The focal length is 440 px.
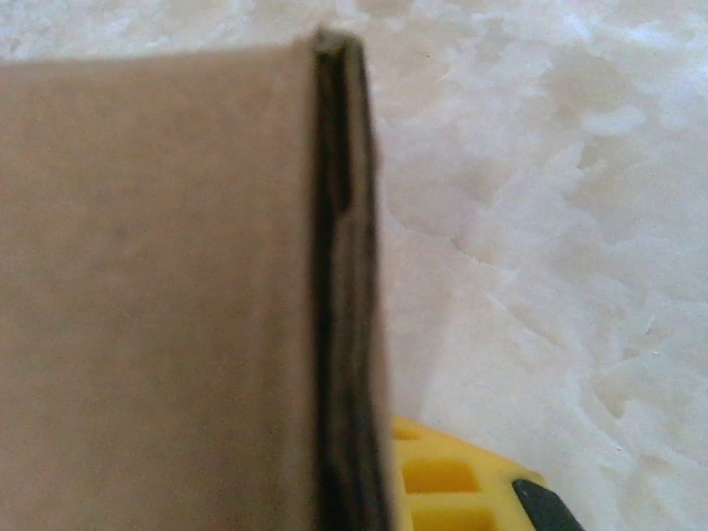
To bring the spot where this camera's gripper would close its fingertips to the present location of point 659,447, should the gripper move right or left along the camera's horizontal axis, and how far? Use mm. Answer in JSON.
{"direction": "right", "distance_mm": 97}

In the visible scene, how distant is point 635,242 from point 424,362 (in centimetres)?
9.4

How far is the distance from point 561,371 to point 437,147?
0.113 meters

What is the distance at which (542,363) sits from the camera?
155 millimetres

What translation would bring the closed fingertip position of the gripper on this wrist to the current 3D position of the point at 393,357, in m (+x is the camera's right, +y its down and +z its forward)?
(0.014, -0.001, 0.075)

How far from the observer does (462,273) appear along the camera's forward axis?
6.95 inches

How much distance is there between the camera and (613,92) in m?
0.199

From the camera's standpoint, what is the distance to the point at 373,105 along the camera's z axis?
22.8 cm

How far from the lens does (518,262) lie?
17.3 centimetres

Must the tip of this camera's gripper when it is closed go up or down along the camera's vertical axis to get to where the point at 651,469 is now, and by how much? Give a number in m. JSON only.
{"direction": "down", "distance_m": 0.027}

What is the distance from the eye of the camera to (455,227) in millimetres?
186

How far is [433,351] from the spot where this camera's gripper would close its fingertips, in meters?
0.078

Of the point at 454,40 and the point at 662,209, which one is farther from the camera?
the point at 454,40

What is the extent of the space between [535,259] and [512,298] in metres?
0.019

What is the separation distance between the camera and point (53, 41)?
0.328 m

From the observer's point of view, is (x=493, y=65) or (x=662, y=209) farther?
(x=493, y=65)

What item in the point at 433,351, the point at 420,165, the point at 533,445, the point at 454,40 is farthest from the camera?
the point at 454,40

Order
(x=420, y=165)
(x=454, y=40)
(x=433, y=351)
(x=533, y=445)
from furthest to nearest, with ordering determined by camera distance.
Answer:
(x=454, y=40)
(x=420, y=165)
(x=433, y=351)
(x=533, y=445)

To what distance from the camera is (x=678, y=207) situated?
169 mm

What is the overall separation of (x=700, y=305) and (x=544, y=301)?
5.2 centimetres

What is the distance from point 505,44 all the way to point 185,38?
20.8 centimetres

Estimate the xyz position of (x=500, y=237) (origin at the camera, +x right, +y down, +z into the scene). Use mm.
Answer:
(60, -14, 180)

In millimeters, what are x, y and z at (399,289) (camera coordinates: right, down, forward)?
(19, 8, 180)

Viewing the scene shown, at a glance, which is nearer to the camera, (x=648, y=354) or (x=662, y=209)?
(x=648, y=354)

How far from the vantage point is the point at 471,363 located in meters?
0.160

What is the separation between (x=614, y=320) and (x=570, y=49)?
142 mm

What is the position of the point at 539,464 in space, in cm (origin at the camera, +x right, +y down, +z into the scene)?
(6.1, 6.4, 14.2)
